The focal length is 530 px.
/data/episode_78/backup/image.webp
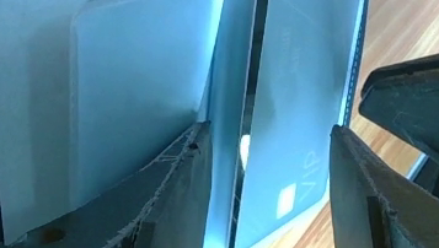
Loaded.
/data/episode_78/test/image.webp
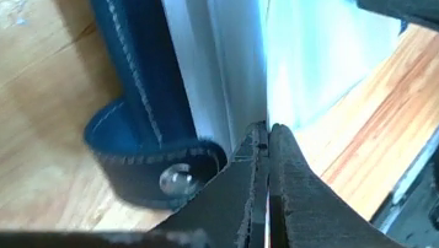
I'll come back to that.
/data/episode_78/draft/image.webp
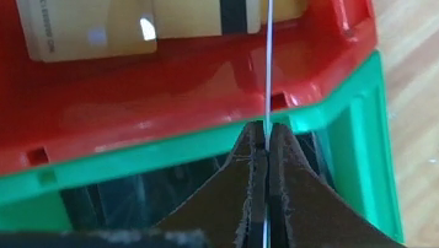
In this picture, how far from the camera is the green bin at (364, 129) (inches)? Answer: About 9.6 inches.
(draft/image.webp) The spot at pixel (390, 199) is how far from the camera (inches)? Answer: About 10.5 inches.
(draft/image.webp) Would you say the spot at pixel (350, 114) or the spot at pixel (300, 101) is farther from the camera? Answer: The spot at pixel (350, 114).
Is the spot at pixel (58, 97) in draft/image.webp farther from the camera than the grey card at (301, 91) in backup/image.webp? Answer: Yes.
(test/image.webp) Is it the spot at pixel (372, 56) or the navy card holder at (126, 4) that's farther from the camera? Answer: The spot at pixel (372, 56).
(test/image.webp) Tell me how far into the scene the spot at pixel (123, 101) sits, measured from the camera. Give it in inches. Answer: About 6.4 inches.
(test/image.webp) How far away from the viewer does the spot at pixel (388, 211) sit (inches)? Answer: About 12.9 inches.
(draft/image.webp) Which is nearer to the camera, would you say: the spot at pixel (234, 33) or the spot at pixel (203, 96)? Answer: The spot at pixel (203, 96).
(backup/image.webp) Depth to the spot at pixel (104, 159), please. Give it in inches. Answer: About 4.8 inches.
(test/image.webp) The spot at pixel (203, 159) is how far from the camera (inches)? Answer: About 5.6 inches.
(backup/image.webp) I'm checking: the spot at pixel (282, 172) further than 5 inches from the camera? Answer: Yes.
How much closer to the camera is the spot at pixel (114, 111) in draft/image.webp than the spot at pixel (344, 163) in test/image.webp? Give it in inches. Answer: 2.4 inches.
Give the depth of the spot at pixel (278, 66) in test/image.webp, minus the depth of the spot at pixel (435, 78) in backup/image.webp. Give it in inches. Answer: 1.5 inches.
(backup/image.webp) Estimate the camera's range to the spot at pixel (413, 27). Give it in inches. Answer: About 10.4 inches.
